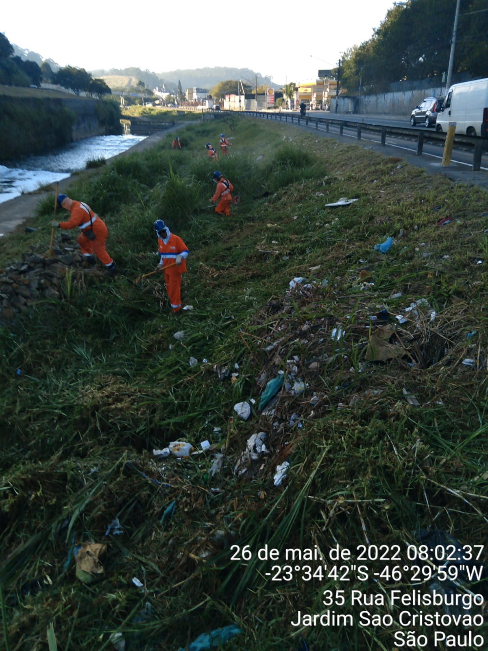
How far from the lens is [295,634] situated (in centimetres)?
214

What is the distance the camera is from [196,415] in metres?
4.02

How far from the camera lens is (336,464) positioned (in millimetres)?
2736

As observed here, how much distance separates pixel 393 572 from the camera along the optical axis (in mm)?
2264

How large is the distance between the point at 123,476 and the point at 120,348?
255cm

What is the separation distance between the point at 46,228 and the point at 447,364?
35.0ft

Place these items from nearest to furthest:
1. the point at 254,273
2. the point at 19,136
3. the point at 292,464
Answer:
1. the point at 292,464
2. the point at 254,273
3. the point at 19,136

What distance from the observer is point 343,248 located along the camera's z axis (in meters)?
6.30

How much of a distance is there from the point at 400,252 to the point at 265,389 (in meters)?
2.90

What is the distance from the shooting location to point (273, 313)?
4.94m

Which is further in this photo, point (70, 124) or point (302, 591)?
point (70, 124)

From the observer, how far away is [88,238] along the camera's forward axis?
7.11m

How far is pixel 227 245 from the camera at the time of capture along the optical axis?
8.49 metres

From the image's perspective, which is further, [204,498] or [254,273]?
[254,273]

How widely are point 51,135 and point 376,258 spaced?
44148mm

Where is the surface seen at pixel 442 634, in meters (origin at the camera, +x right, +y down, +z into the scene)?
(0.96, 1.49, 2.04)

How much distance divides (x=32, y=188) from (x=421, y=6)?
132 ft

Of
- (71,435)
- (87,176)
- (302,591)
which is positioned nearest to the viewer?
(302,591)

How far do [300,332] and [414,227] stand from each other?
9.94ft

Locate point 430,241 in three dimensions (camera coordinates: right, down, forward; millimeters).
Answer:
(2436, -1100, 5488)

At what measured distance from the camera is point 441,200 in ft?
22.0

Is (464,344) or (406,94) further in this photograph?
(406,94)

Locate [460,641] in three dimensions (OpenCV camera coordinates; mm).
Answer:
(1027, 1500, 2000)
